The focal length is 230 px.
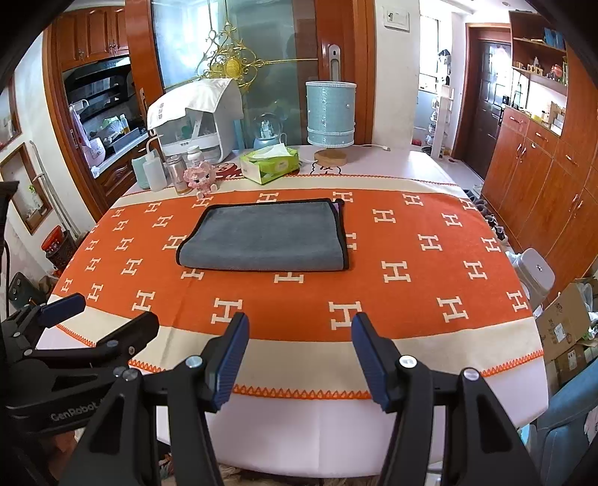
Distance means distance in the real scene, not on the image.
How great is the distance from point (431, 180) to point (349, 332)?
0.533m

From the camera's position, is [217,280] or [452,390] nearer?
[452,390]

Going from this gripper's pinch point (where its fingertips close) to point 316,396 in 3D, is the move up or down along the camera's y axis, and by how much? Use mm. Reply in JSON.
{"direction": "down", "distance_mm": 130}

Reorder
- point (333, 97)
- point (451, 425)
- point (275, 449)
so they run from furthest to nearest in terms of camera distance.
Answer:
point (333, 97) > point (275, 449) > point (451, 425)

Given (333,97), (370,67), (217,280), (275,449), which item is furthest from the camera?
(370,67)

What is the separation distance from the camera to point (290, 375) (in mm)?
257

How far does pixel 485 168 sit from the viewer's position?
2.005 m

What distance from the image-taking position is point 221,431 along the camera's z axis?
0.205 metres

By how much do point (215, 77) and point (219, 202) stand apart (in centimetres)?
53.6

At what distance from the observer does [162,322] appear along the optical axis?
0.311 meters

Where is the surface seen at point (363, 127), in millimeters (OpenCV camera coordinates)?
(227, -464, 702)

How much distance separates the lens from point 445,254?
0.374 meters

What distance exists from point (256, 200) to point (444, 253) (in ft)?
1.388

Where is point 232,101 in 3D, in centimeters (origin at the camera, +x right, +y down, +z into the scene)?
(-23.1, -53.3, 62.9)

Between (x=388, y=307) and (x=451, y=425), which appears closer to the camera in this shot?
(x=451, y=425)

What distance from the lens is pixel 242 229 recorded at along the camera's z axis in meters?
0.434

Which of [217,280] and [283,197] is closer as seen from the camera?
[217,280]

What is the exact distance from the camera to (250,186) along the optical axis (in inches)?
22.56

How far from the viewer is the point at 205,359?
0.270 ft

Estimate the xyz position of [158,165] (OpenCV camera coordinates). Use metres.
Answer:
(-0.449, -0.290, 0.585)

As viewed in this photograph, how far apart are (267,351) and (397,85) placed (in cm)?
85.3

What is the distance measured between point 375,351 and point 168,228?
0.530 meters

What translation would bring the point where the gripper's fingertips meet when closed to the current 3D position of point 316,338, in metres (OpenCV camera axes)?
(0.020, 0.071, 0.161)

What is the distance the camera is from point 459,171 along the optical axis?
224.6 centimetres

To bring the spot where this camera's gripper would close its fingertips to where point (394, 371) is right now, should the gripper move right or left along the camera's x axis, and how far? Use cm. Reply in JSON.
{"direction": "right", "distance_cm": 3.6}

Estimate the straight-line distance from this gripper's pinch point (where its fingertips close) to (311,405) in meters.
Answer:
0.171

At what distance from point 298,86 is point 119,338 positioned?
87.0cm
